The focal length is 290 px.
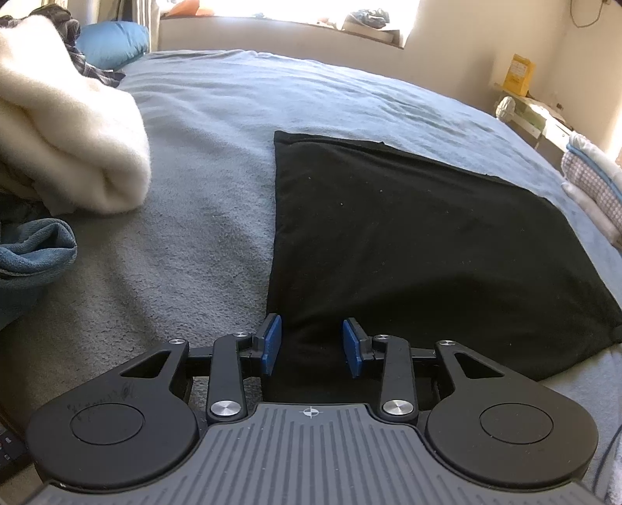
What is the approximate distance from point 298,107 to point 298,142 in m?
0.148

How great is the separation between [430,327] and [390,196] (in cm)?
12.9

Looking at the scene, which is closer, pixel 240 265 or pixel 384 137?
pixel 240 265

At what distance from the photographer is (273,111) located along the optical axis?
14.42 inches

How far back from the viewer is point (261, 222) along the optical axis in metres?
0.204

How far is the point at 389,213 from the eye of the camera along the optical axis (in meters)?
0.234

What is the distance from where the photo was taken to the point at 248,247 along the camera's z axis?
0.185 meters

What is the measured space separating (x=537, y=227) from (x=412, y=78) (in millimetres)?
1547

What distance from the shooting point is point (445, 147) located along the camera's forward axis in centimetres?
41.9

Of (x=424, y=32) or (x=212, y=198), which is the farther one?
(x=424, y=32)

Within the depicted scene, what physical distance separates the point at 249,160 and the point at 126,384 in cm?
23.1

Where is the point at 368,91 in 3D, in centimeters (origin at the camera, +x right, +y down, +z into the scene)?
(12.8, -37.8, 58.8)

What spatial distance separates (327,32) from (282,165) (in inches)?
59.29

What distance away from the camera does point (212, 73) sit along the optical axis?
0.499 m

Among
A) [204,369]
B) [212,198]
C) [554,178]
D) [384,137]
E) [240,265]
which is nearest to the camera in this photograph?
[204,369]

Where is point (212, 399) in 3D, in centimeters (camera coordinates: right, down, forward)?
(-2.6, 3.7, 6.5)

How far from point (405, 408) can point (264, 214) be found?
0.568 ft

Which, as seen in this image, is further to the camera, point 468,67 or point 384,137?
point 468,67

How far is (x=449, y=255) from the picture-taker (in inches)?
8.42

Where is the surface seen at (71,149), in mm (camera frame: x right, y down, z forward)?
(-161, -71, 135)

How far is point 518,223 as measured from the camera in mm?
287

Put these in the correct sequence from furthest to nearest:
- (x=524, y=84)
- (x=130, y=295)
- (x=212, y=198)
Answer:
(x=524, y=84) → (x=212, y=198) → (x=130, y=295)

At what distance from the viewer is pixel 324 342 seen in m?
0.148
